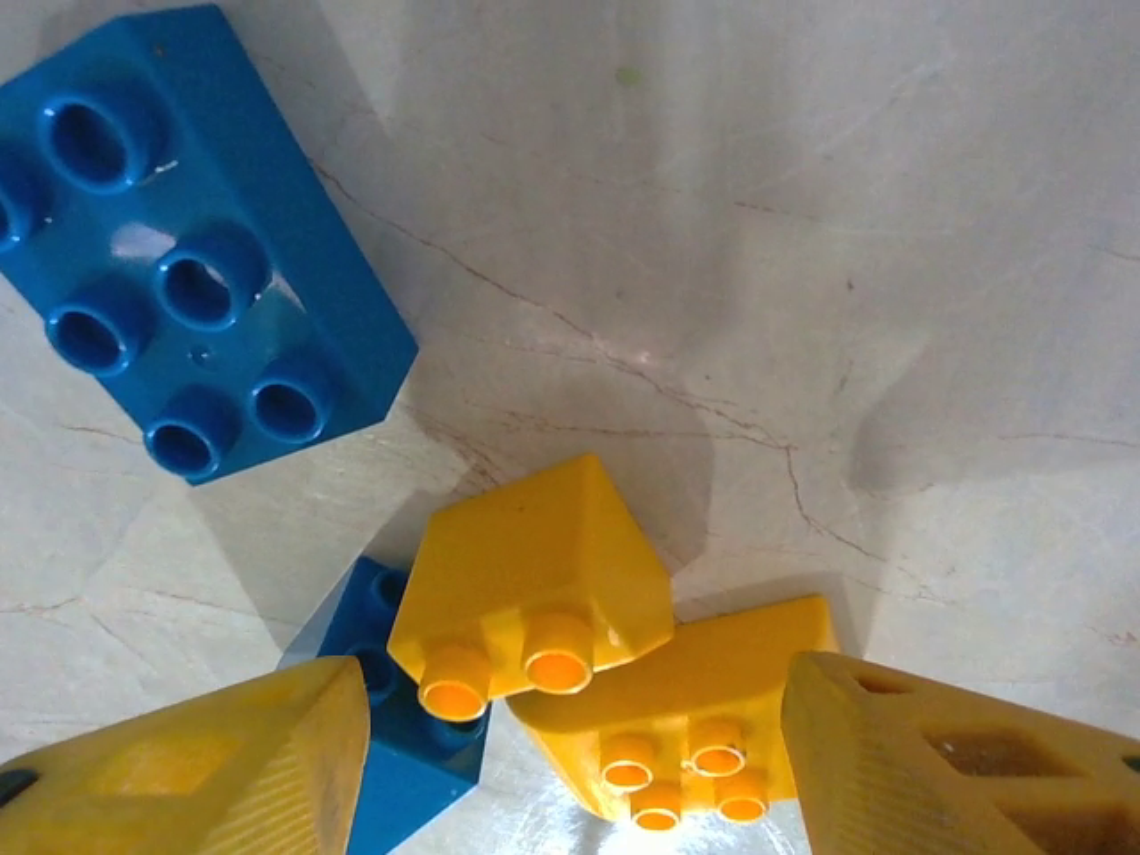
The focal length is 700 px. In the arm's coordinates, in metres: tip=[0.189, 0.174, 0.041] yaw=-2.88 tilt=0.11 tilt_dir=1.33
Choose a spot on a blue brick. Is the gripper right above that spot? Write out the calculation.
Blue brick: at (196, 241)
Where the gripper would land: (573, 694)
Gap right in the image: about -0.039 m
Gap up in the image: about 0.058 m
Image right, in the arm's axes = (cos(yaw), sin(yaw)) = (cos(-2.88), sin(-2.88)) = (-0.966, -0.259)
Image up, in the arm's axes = (-sin(yaw), cos(yaw)) = (0.259, -0.966)
Move = gap right * image right + gap up * image up = -0.039 * (-0.966, -0.259) + 0.058 * (0.259, -0.966) = (0.053, -0.046) m
New position = tip + move = (0.189, 0.174) + (0.053, -0.046) = (0.242, 0.128) m
Length of the move = sqrt(0.053^2 + (-0.046)^2) = 0.070 m
Lined up (within 0.02 m)? 0.070 >= 0.02, so no
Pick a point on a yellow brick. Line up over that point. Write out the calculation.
Yellow brick: at (526, 570)
Where the gripper would land: (573, 694)
Gap right in the image: about -0.007 m
Gap up in the image: about 0.012 m
Image right, in the arm's axes = (cos(yaw), sin(yaw)) = (cos(-2.88), sin(-2.88)) = (-0.966, -0.259)
Image up, in the arm's axes = (-sin(yaw), cos(yaw)) = (0.259, -0.966)
Move = gap right * image right + gap up * image up = -0.007 * (-0.966, -0.259) + 0.012 * (0.259, -0.966) = (0.010, -0.010) m
New position = tip + move = (0.189, 0.174) + (0.010, -0.010) = (0.199, 0.164) m
Length of the move = sqrt(0.010^2 + (-0.010)^2) = 0.014 m
Lined up before the move (within 0.02 m)? 0.014 < 0.02, so yes
